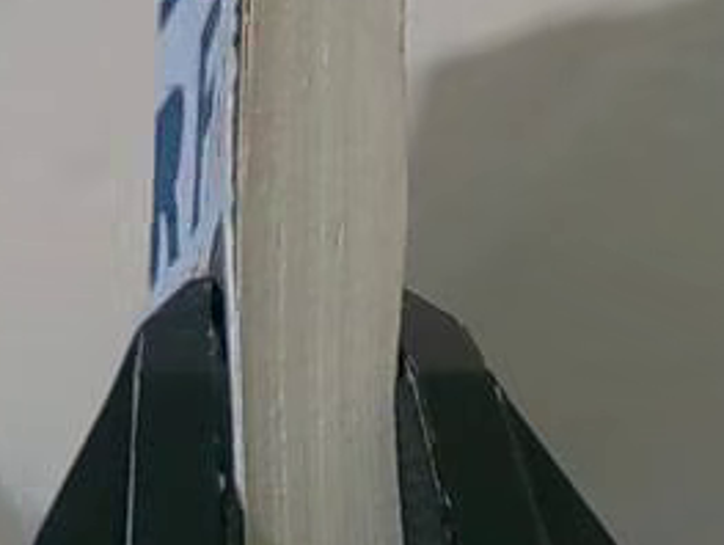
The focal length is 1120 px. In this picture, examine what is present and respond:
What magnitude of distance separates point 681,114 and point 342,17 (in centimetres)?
20.2

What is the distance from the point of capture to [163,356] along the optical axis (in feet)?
0.281

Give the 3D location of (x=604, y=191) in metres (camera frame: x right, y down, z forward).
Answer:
(0.055, -0.019, 0.270)

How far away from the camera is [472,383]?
8.6 centimetres

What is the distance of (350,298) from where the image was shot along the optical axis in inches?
3.25

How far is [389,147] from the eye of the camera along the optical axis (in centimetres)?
8.5

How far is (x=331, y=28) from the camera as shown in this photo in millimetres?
87

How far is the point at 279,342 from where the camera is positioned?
8.1cm

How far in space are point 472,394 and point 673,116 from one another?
206 mm

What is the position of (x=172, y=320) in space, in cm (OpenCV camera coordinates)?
(-1.5, 0.4, 9.1)

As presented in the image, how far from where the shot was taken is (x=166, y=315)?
92 mm

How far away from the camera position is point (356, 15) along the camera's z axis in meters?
0.087

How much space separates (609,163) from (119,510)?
220 mm

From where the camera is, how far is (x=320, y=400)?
0.081 meters

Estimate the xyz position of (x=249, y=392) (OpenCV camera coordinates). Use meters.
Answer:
(-0.008, 0.008, 0.081)
